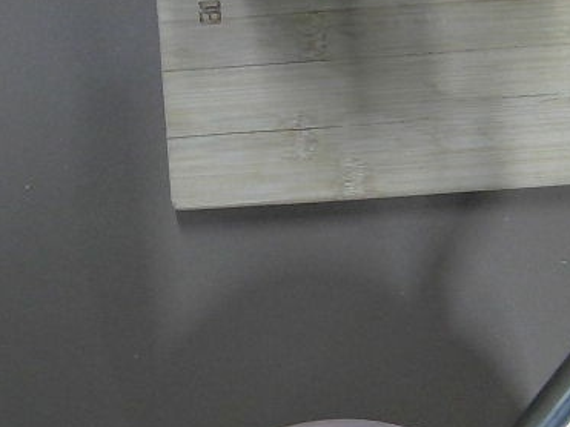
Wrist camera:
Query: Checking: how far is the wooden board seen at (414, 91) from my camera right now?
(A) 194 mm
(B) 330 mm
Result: B
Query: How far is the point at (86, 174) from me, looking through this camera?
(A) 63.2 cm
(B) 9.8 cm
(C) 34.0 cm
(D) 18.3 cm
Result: C
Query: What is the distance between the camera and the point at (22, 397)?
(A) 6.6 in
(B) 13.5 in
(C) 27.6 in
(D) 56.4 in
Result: B
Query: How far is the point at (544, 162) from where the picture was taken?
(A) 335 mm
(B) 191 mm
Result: A
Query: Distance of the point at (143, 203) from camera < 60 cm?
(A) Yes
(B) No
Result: A
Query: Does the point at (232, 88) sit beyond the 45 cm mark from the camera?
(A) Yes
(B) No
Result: B
